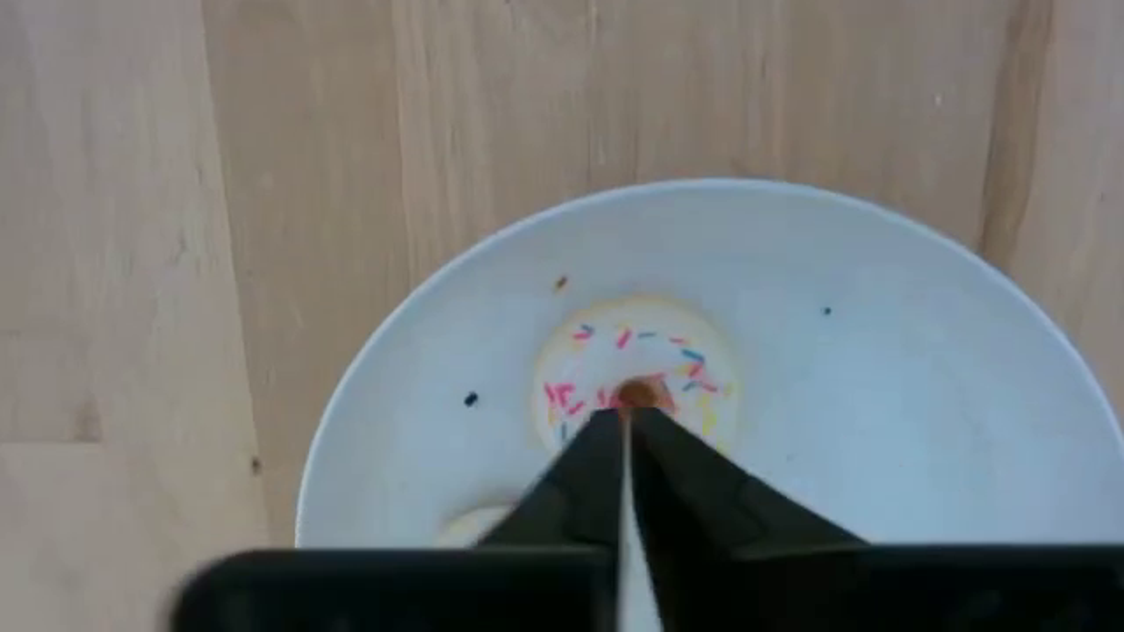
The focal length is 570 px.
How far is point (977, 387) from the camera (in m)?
0.130
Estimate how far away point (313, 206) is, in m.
0.139
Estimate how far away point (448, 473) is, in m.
0.150
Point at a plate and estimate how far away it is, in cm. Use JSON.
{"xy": [914, 387], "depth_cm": 13.6}
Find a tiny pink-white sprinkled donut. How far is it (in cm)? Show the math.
Position in the image: (677, 359)
Edges: (534, 373), (736, 373)
Span in pixels = 736 - 534 = 202 px
True span: about 5.0 cm
Depth = focal length * true span / span in pixels = 570 * 5.0 / 202 = 14.1 cm
